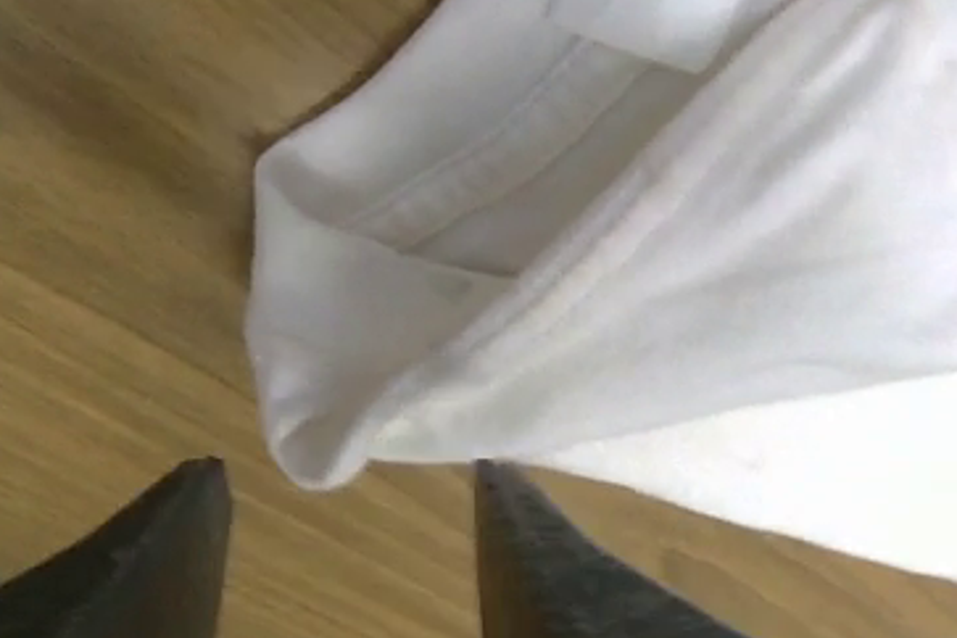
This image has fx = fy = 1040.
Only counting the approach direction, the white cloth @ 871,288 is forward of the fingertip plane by 29mm.
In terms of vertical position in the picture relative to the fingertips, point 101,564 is further down.
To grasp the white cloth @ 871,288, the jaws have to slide right.
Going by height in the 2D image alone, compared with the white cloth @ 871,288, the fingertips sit lower.
